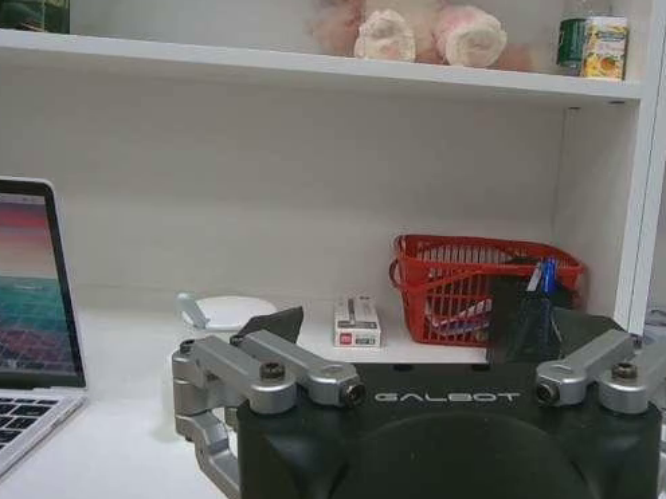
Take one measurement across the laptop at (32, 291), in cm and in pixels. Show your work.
Actual size ≈ 20.9 cm
Edge pixels: (32, 180), (32, 447)
Size in pixels = 447 - 180 = 267 px
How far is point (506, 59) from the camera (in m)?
0.74
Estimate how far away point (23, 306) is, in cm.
44.7
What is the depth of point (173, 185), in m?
0.80
